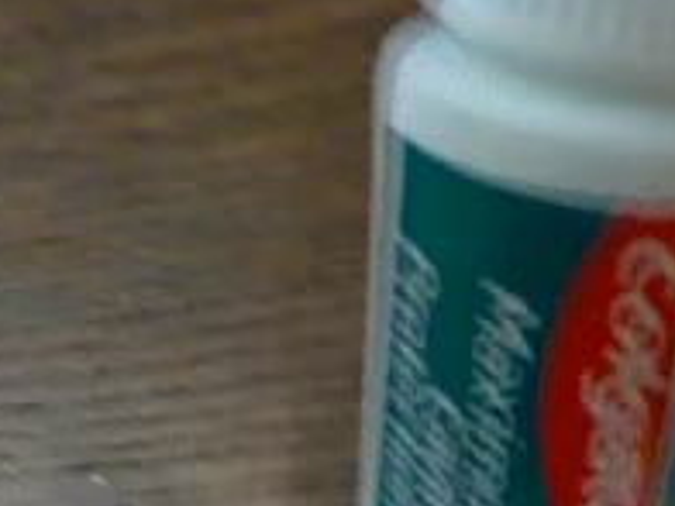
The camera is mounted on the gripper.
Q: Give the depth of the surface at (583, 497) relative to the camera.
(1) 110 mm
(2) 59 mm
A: 2
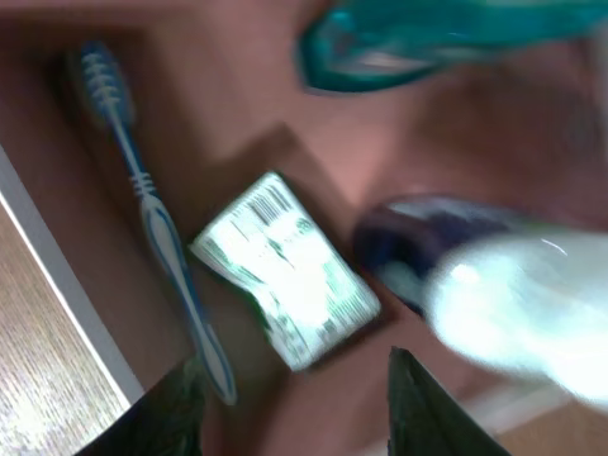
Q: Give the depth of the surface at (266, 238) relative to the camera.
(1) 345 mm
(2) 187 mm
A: 2
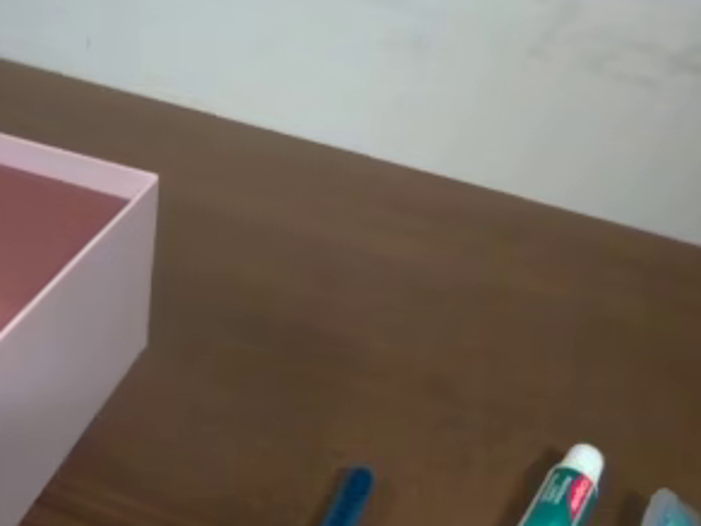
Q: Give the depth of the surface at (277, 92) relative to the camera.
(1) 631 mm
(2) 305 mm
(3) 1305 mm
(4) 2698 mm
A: 1
